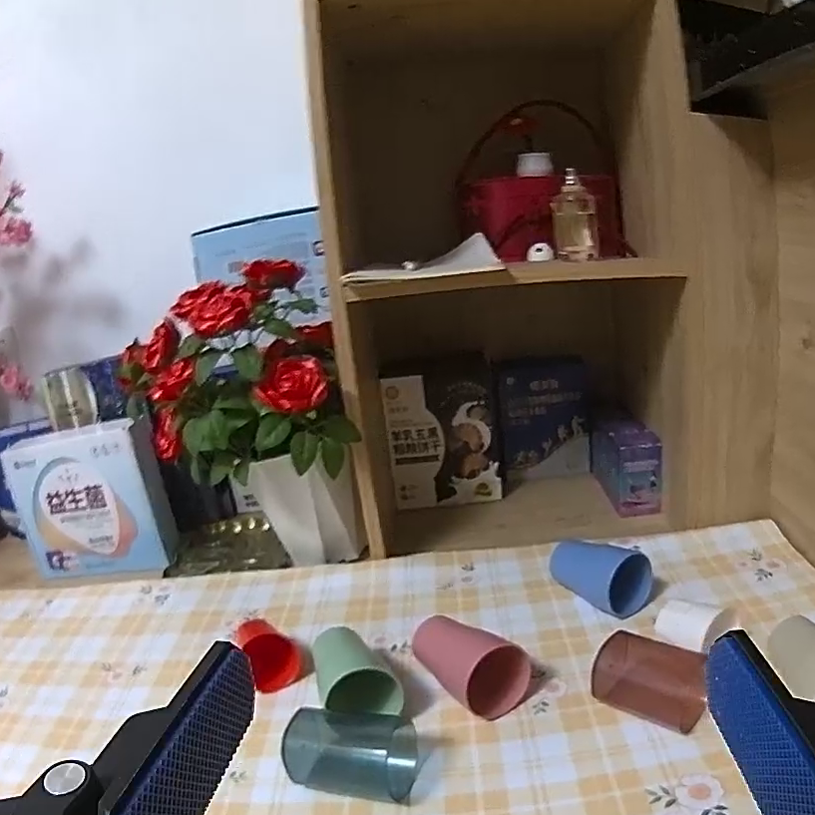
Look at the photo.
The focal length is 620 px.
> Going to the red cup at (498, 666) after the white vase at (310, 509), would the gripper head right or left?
Right.
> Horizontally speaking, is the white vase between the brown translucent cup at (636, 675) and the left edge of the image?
Yes.
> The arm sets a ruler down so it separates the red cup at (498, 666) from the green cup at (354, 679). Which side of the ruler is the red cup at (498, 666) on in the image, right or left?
Right.
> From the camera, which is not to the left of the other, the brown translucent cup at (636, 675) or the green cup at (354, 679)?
The brown translucent cup.
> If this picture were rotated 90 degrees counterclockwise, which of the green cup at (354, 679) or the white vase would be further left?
The white vase.
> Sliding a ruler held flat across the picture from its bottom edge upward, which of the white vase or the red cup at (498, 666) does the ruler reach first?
The red cup.
